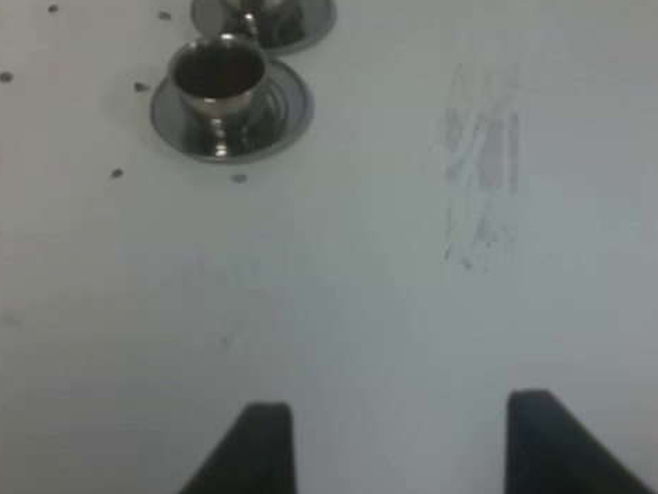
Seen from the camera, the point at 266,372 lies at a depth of 16.4in.
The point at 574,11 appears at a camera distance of 22.8in.
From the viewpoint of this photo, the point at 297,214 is 18.8in away.
